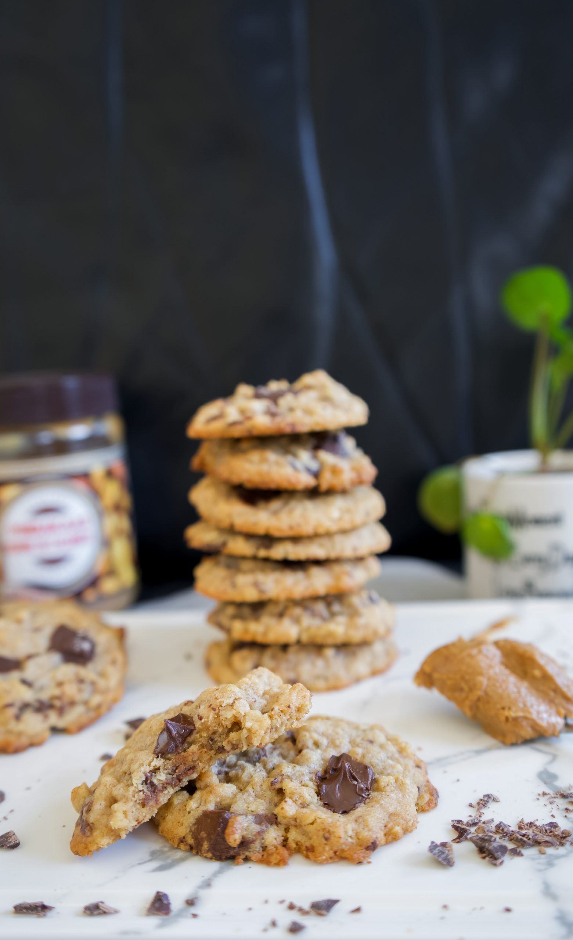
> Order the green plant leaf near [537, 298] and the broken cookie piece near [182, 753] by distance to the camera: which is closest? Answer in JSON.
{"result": "broken cookie piece"}
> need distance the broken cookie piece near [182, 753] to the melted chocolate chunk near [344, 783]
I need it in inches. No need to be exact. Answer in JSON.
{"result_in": 2}
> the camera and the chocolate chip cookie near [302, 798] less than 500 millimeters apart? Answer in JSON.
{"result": true}
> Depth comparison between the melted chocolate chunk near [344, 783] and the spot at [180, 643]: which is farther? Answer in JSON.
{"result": "spot at [180, 643]"}
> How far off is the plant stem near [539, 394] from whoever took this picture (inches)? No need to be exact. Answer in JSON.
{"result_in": 22}
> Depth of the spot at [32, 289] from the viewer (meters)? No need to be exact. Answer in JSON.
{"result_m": 0.60}
